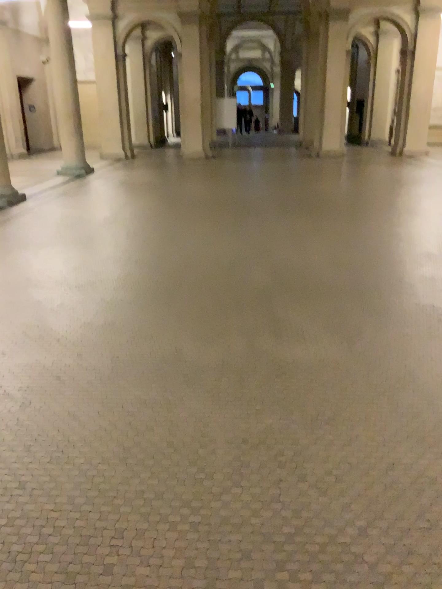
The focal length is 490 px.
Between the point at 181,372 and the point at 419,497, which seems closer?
the point at 419,497

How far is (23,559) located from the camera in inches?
66.9

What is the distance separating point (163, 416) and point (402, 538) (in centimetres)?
120

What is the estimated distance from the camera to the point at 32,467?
2131 millimetres

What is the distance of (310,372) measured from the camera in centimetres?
283

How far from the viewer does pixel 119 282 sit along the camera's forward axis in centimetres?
433

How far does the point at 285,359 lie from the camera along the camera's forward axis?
2.99m

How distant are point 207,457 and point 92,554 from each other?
2.06 feet

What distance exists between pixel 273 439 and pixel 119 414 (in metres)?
0.79

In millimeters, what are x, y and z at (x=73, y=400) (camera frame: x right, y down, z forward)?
(-781, 600, 2607)

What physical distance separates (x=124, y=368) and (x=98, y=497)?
1024 millimetres

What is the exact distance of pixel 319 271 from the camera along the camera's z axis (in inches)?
178

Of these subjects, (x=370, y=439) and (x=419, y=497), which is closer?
(x=419, y=497)

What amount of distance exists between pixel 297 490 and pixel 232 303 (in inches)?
78.4

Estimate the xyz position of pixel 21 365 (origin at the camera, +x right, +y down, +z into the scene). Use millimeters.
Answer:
(-1207, 471, 2959)

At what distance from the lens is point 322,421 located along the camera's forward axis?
2.40m

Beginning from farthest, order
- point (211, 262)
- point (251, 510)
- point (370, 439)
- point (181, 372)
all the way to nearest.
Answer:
point (211, 262)
point (181, 372)
point (370, 439)
point (251, 510)

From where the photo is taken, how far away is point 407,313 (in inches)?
142

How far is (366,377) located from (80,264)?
3.12 meters

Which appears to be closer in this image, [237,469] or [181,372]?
[237,469]

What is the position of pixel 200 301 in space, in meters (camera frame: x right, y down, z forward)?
(-0.16, 0.11, 3.89)

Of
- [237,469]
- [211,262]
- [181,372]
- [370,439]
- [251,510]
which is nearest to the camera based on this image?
[251,510]

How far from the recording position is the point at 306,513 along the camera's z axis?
1868 millimetres
